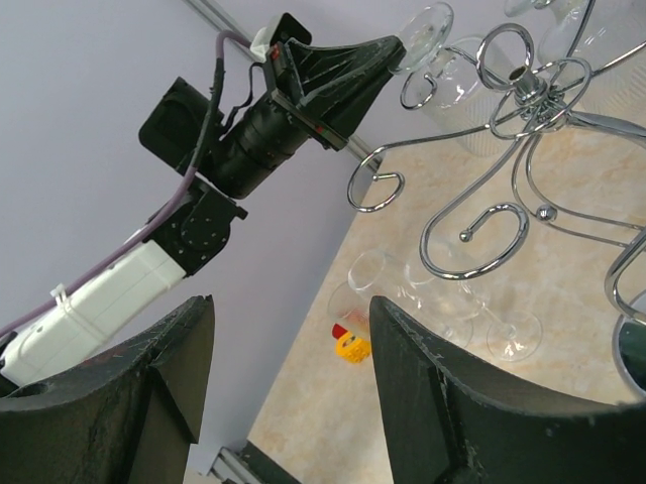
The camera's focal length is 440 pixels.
<question>closer to camera: the point at column 633, row 253 or the point at column 236, row 238?</question>
<answer>point at column 633, row 253</answer>
<question>What's farther from the viewpoint: the point at column 223, row 367 or the point at column 338, row 382?</question>
<answer>point at column 223, row 367</answer>
<question>Can you tell how far the point at column 314, row 309 is from the camera, in centimeters?</question>
<answer>89.9</answer>
